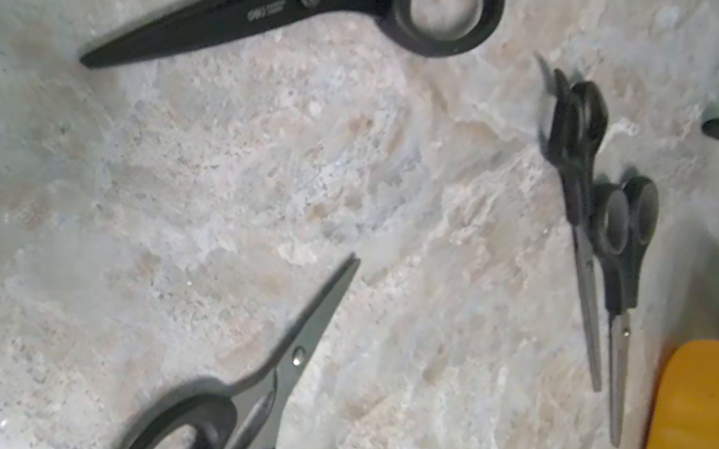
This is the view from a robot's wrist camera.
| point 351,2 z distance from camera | 19.2cm. |
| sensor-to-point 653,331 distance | 41.3cm. |
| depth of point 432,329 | 24.7cm. |
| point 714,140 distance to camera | 46.7cm. |
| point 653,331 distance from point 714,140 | 13.6cm. |
